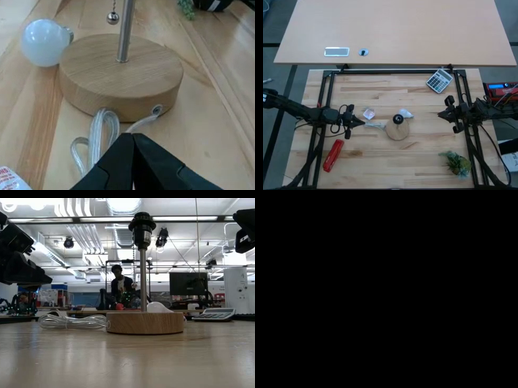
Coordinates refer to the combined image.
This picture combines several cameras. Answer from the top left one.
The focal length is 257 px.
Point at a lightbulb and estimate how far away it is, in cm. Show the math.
Pixel: (46, 42)
Edge pixels: (33, 64), (55, 21)
Size in the image = √((55 - 33)² + (64 - 21)²) = 48 px
Actual size ≈ 5.9 cm
Depth = focal length × actual size / size in the image = 257 × 5.9 / 48 = 31.6 cm
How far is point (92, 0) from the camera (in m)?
0.551
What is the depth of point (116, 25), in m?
0.454
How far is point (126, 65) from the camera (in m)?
0.284
